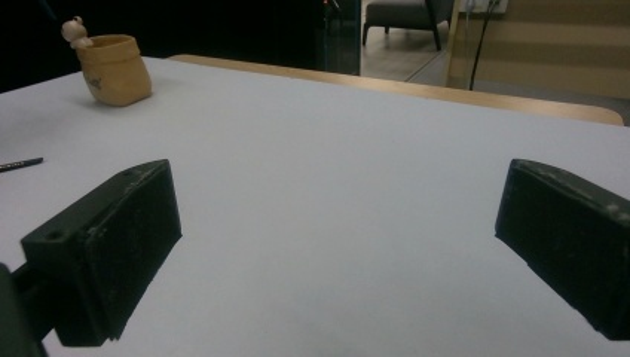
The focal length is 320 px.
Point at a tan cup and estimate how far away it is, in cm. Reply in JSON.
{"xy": [112, 64], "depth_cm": 40.2}
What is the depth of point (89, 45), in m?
0.41
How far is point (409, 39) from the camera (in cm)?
355.2
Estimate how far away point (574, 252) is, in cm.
7.0
